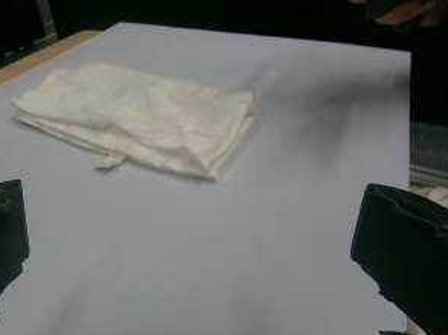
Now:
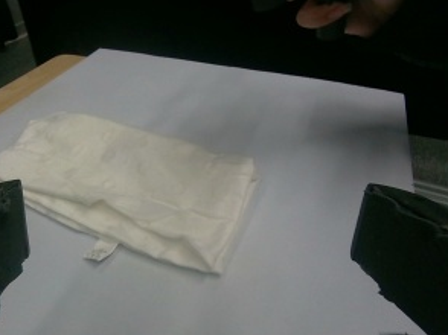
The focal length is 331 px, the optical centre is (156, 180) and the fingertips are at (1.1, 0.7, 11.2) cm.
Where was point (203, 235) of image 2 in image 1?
[201, 148]
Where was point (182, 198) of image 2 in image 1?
[185, 124]
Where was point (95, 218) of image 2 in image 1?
[105, 139]
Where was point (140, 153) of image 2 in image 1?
[150, 90]
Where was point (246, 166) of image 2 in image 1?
[244, 96]
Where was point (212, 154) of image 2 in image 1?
[214, 90]
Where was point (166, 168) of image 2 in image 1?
[172, 101]
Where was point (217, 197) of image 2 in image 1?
[216, 121]
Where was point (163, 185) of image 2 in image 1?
[169, 114]
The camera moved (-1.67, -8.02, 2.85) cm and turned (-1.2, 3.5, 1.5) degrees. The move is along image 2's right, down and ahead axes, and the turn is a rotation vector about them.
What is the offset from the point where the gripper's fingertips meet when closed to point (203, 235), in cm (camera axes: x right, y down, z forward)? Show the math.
Match in image 1: (201, 148)
Lens distortion: small
Without the rotation = (201, 148) rotated by (1.2, -3.5, -1.5) degrees = (180, 140)
Parallax in y = 140 - 235 = -95 px
Pixels from centre = 140 - 180 = -40 px
Depth = (focal length * move down - pixels from centre * move ahead) / parallax = (331 * (-8.02) - (-40) * 2.85) / (-95) = (-2654.62 - (-114)) / (-95) = -2540.62 / (-95) = 26.7 cm
Right of the camera = (x - centre x) * depth / focal length = (203 - 156) * 26.7 / 331 = 3.8 cm
Down from the camera = (y - centre y) * depth / focal length = (235 - 180) * 26.7 / 331 = 4.4 cm
Offset = (right, down, depth) - fingertips = (3.8, 4.4, 26.7) - (1.1, 0.7, 11.2) = (2.7, 3.7, 15.5) cm
Is that point where the fingertips would close? no
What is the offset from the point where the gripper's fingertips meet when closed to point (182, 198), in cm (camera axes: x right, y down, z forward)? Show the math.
Match in image 1: (185, 124)
Lens distortion: small
Without the rotation = (185, 124) rotated by (1.2, -3.5, -1.5) degrees = (163, 117)
Parallax in y = 117 - 198 = -81 px
Pixels from centre = 117 - 180 = -63 px
Depth = (focal length * move down - pixels from centre * move ahead) / parallax = (331 * (-8.02) - (-63) * 2.85) / (-81) = (-2654.62 - (-179.55)) / (-81) = -2475.07 / (-81) = 30.6 cm
Right of the camera = (x - centre x) * depth / focal length = (182 - 156) * 30.6 / 331 = 2.4 cm
Down from the camera = (y - centre y) * depth / focal length = (198 - 180) * 30.6 / 331 = 1.7 cm
Offset = (right, down, depth) - fingertips = (2.4, 1.7, 30.6) - (1.1, 0.7, 11.2) = (1.3, 1.0, 19.4) cm
Is that point where the fingertips would close? no
